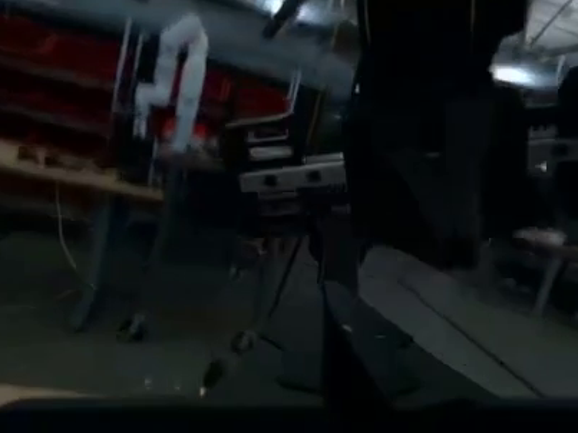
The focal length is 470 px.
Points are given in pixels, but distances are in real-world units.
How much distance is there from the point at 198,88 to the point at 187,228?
755 mm

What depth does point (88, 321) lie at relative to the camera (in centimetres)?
238.8

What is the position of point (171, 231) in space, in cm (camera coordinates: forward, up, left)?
(245.9, -8.0, 62.4)

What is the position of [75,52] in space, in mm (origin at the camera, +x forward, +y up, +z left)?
(3605, 1277, 1663)

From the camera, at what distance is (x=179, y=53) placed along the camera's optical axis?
2.243 metres

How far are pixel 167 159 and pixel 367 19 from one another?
2181 millimetres

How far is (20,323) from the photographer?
87.73 inches

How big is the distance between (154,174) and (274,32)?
7.095ft

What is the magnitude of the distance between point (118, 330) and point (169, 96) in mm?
1214

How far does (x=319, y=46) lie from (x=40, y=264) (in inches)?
113.37

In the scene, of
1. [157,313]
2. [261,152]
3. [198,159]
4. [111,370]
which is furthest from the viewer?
[157,313]

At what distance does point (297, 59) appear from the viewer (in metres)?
4.144

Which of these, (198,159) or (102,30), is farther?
(102,30)

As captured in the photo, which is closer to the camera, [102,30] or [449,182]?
[449,182]

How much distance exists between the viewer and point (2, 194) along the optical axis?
3.863 m

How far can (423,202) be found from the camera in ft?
0.506

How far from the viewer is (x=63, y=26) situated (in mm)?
3570

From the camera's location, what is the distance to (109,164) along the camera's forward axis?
9.303ft

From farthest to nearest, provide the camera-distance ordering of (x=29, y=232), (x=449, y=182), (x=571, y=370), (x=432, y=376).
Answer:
(x=29, y=232), (x=571, y=370), (x=449, y=182), (x=432, y=376)

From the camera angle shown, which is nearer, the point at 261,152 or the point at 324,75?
the point at 261,152

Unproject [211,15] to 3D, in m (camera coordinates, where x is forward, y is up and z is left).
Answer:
(3.901, 1.685, 0.649)

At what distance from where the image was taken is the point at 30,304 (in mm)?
2449

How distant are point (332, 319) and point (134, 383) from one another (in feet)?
6.891
